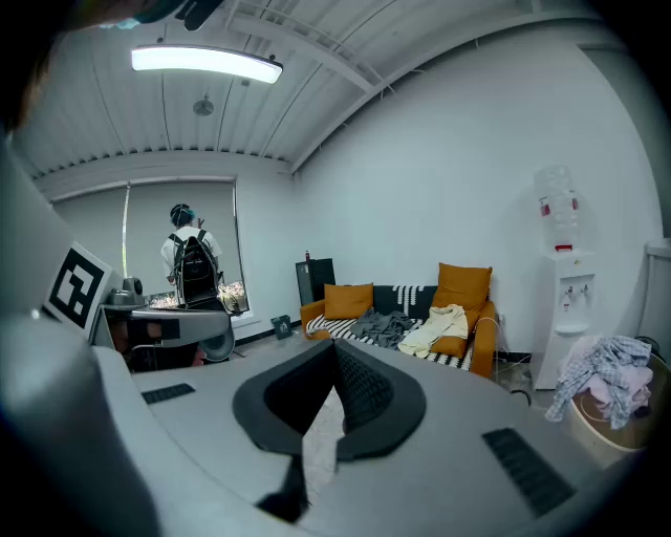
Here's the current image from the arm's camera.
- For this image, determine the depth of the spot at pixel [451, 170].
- I'd say 96.6 cm.
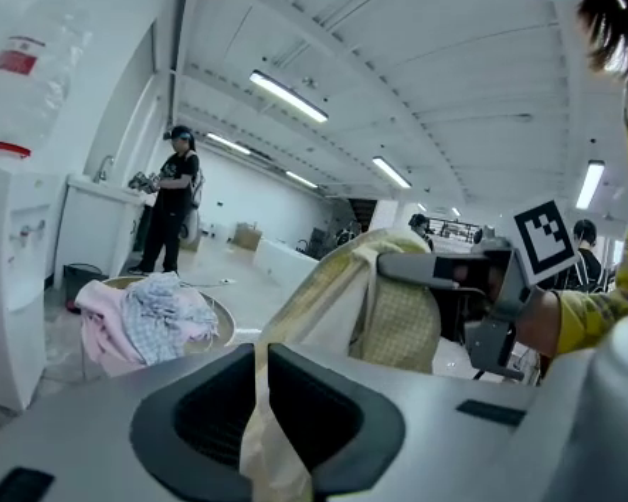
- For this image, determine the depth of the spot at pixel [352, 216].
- I'd say 540.6 cm.
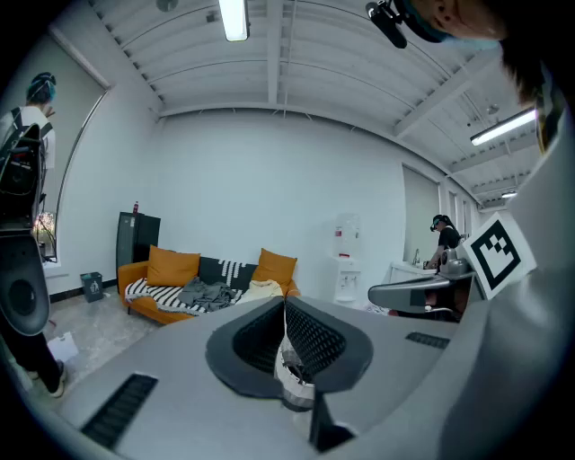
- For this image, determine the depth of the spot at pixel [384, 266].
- I'd say 155.1 cm.
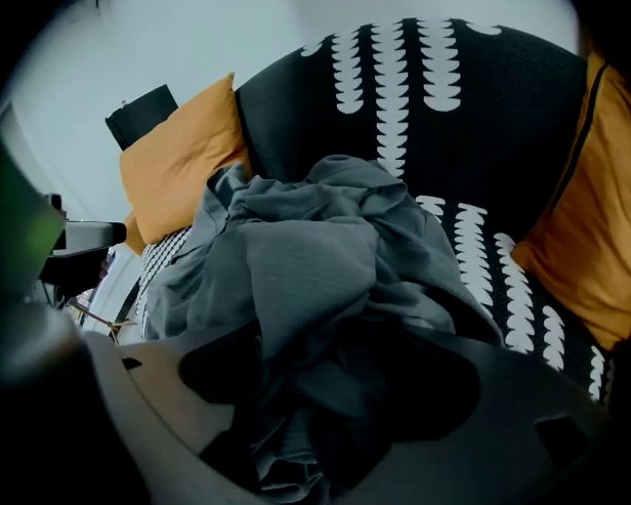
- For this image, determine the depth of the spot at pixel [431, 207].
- I'd say 19.4 cm.
